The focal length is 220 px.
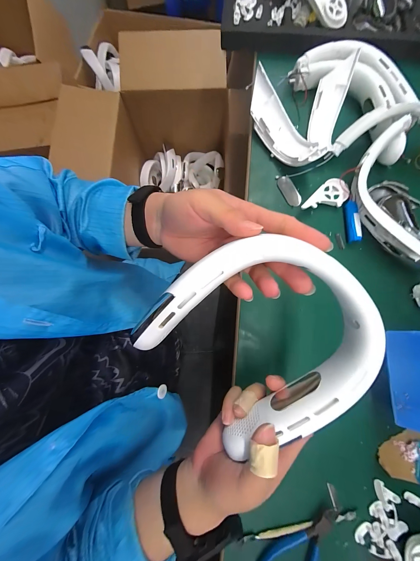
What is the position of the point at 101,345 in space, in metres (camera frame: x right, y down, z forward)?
(-0.141, 0.085, 0.285)

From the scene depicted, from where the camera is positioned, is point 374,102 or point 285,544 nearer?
point 285,544

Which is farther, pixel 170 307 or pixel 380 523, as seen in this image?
pixel 380 523

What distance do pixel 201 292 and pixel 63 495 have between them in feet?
0.664

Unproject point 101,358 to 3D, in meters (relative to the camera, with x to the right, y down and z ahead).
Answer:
(-0.140, 0.100, 0.284)

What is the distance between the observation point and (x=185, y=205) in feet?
0.638

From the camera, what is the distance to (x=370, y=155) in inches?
12.61

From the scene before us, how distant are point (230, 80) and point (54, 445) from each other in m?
1.278

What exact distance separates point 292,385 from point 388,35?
630mm

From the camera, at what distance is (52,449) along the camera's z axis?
0.182 meters

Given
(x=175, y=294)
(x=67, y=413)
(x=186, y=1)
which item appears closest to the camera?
(x=175, y=294)

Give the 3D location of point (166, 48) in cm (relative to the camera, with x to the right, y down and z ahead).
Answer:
(-15.3, -81.1, 77.1)

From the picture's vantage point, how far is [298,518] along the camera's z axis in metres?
0.284

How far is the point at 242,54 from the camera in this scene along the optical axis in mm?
834

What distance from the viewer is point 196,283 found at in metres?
0.188

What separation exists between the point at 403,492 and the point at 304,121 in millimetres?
584

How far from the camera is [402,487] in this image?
290 millimetres

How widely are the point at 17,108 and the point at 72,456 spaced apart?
3.953 ft

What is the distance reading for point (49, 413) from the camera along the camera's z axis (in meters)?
0.202

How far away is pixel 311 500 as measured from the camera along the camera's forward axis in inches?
11.45

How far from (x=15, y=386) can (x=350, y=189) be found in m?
0.487

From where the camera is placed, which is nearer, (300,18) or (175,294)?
(175,294)

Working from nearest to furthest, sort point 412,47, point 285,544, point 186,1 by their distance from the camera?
point 285,544 → point 412,47 → point 186,1
